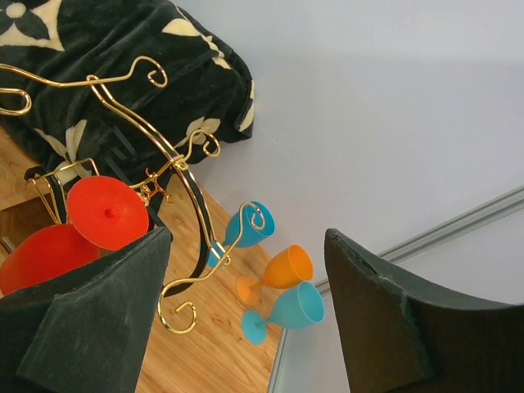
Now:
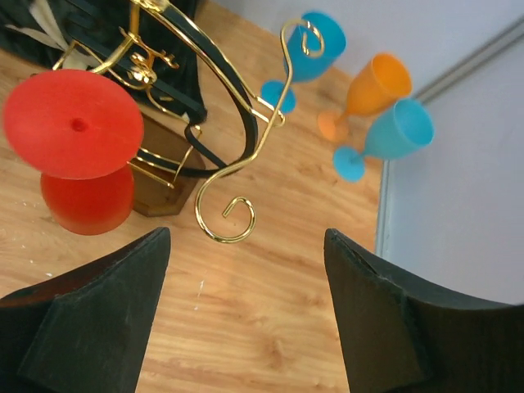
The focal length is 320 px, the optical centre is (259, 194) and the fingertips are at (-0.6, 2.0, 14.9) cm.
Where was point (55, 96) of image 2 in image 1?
[103, 192]
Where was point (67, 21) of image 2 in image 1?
[108, 150]
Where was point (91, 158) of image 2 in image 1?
[109, 236]
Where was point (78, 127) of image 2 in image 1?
[108, 214]
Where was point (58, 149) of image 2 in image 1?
[92, 223]
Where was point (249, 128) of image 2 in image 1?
[202, 261]
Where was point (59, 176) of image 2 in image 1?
[88, 239]
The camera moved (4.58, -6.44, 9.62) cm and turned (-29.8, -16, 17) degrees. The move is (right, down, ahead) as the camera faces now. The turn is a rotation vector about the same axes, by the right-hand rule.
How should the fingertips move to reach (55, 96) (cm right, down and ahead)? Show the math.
Same point in image 1: (103, 192)
Lens distortion: small
Corrected for the turn = (103, 192) rotated by (29.8, 16, -17) degrees = (173, 56)
Shift in x = 173 - 55 = 118 px
Pixels from centre = 173 - 259 = -86 px
Depth = (focal length × move right - pixels from centre × move ahead) / shift = (320 × 4.58 - (-86) × 9.62) / 118 = (1465.6 - (-827.32)) / 118 = 2292.92 / 118 = 19.4 cm
Right of the camera ≈ -12.5 cm
Down from the camera ≈ -6.1 cm
Offset = (right, down, depth) - fingertips = (-12.5, -6.1, 19.4) - (-0.6, 2.0, 14.9) = (-11.9, -8.1, 4.5) cm
If I closed now, would that point be between the fingertips? no
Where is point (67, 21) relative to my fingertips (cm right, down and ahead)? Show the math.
Same point in image 1: (108, 150)
Lens distortion: small
Corrected for the turn = (108, 150) rotated by (29.8, 16, -17) degrees = (157, 8)
Shift in x = 157 - 67 = 90 px
Pixels from centre = 157 - 259 = -102 px
Depth = (focal length × move right - pixels from centre × move ahead) / shift = (320 × 4.58 - (-102) × 9.62) / 90 = (1465.6 - (-981.24)) / 90 = 2446.84 / 90 = 27.2 cm
Right of the camera ≈ -16.6 cm
Down from the camera ≈ -14.9 cm
Offset = (right, down, depth) - fingertips = (-16.6, -14.9, 27.2) - (-0.6, 2.0, 14.9) = (-16.0, -16.9, 12.3) cm
If I closed now, would that point be between the fingertips? no
